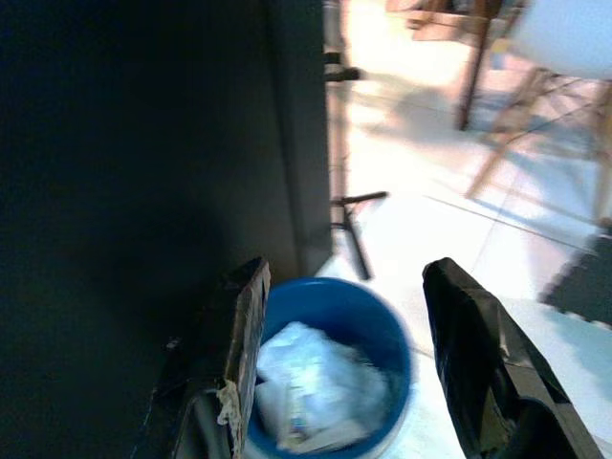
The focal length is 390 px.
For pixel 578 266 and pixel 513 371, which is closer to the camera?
pixel 513 371

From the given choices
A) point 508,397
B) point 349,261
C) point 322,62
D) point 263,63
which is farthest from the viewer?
point 349,261

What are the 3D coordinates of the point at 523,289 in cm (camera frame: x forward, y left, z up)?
(94.2, -52.5, -15.8)

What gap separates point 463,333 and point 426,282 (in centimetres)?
3.0

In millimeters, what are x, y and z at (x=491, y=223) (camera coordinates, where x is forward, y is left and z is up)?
(1107, -527, 3)

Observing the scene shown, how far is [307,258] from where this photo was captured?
938 millimetres

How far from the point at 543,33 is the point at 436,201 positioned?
49.9cm

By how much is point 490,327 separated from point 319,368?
0.67 meters

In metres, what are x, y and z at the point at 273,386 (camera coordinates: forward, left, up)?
(0.681, 0.058, -0.284)

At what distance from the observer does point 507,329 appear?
0.07m

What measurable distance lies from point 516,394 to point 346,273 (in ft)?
3.19

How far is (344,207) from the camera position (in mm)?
1070

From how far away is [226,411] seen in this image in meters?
0.07

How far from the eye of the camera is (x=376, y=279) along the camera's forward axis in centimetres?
100.1

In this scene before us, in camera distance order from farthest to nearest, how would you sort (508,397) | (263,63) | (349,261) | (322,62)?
1. (349,261)
2. (322,62)
3. (263,63)
4. (508,397)

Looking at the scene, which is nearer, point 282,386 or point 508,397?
point 508,397

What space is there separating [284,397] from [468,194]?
0.85 meters

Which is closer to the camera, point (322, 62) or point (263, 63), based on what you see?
point (263, 63)

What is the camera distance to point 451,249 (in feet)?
3.45

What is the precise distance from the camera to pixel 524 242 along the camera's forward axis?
104.7 centimetres

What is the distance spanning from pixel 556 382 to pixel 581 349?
3.194 feet

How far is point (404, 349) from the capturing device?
586mm

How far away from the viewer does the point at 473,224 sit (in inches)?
43.81
